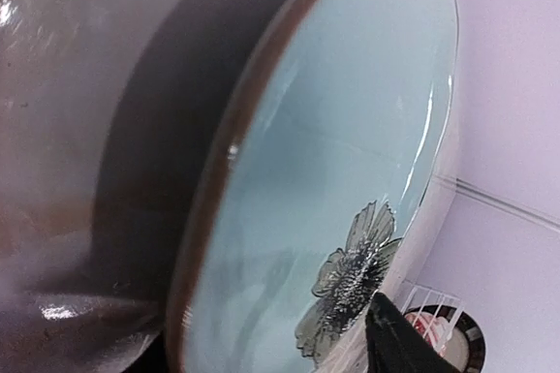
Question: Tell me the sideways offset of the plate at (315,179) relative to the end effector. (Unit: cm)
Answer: 0.9 to the right

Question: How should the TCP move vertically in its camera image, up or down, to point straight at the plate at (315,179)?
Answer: up

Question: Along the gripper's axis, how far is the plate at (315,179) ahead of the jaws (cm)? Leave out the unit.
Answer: 3.2

